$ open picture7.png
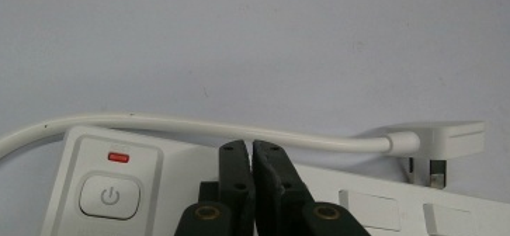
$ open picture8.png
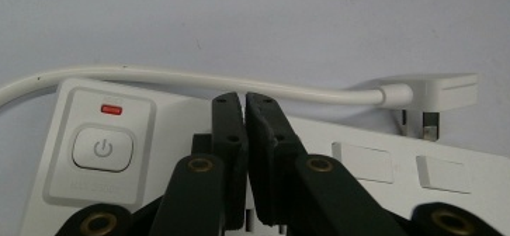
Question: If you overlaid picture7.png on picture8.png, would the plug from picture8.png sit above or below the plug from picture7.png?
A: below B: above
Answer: B

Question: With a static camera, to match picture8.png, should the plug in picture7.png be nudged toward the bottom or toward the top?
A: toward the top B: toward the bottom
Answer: A

